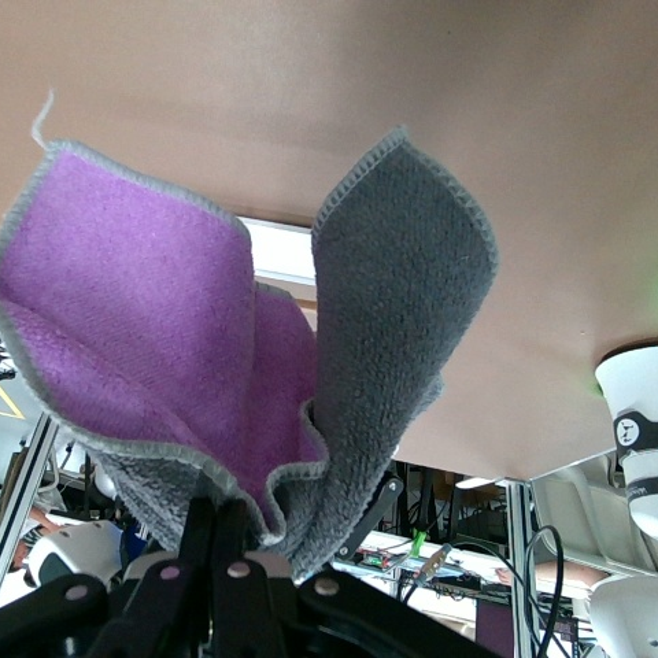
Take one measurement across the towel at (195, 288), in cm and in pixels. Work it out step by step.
True span ≈ 14.6 cm
Edges: (23, 192), (417, 412)
Span in pixels = √((417 - 23)² + (412 - 192)²) = 451 px
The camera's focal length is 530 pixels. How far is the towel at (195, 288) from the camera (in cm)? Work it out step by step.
Depth = focal length × true span / span in pixels = 530 × 14.6 / 451 = 17.2 cm
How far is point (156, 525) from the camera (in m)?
0.162
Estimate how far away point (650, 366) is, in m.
0.703
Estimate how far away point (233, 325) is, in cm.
20.3
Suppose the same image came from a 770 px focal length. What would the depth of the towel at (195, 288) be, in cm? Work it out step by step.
Depth = focal length × true span / span in pixels = 770 × 14.6 / 451 = 24.9 cm
